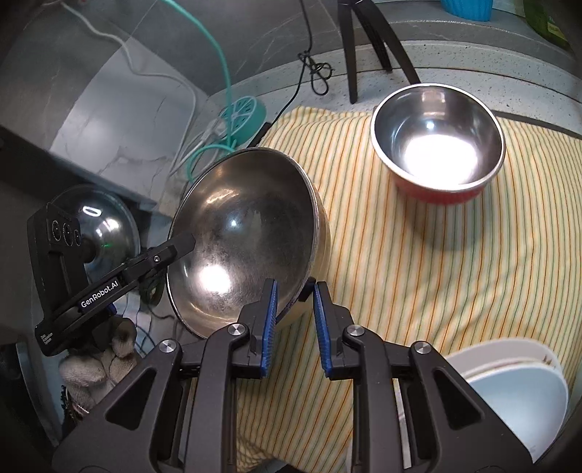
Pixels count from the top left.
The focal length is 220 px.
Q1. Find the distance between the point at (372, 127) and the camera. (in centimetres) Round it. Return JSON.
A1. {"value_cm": 15}

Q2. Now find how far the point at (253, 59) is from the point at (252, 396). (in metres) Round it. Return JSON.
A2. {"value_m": 0.53}

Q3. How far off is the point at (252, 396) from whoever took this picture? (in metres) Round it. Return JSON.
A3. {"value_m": 0.20}

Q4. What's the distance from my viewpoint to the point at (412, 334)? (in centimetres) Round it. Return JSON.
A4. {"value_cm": 14}

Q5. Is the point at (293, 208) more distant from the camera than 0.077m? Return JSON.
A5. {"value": true}

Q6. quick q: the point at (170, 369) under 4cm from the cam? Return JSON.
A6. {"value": false}

